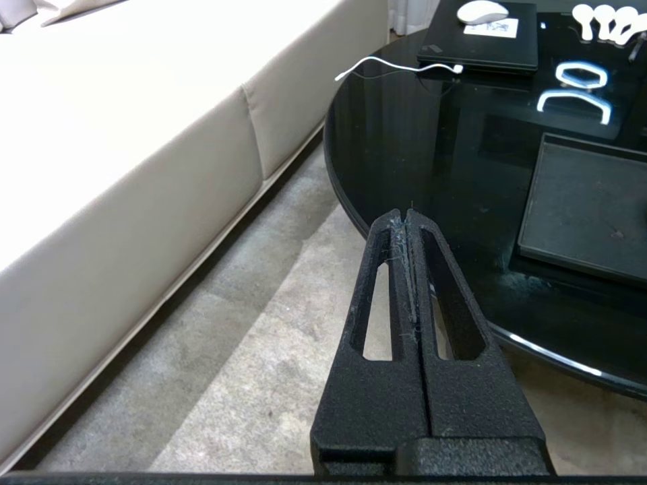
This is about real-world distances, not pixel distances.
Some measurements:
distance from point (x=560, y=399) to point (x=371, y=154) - 23 inches.
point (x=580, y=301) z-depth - 17 inches.
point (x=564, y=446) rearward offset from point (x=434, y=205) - 7 inches.
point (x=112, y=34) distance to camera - 43 inches.
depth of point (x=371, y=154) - 25 inches.
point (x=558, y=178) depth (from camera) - 22 inches.
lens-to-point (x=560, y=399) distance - 30 inches.
